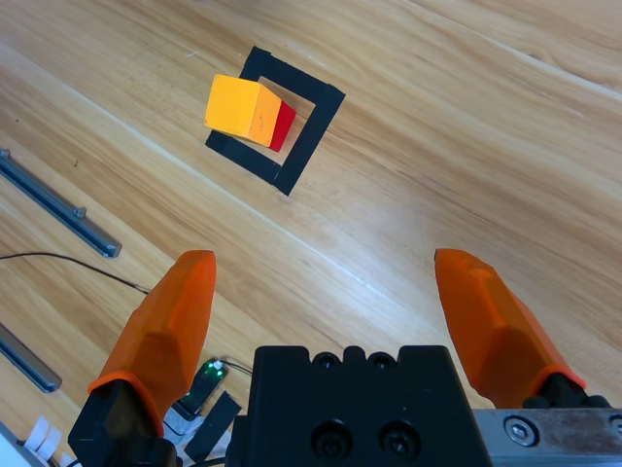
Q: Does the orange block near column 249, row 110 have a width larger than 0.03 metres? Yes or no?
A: Yes
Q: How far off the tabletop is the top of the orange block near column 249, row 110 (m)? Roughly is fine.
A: 0.08 metres
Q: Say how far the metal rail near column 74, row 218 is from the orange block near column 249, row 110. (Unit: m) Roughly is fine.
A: 0.26 metres
